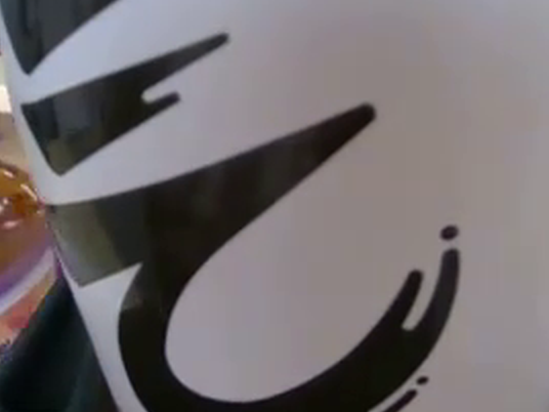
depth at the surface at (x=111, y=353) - 7 cm
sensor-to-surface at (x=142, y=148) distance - 6 cm
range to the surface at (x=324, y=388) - 6 cm
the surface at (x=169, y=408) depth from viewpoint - 7 cm
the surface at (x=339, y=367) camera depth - 6 cm
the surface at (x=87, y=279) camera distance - 7 cm
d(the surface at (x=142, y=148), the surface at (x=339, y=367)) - 3 cm
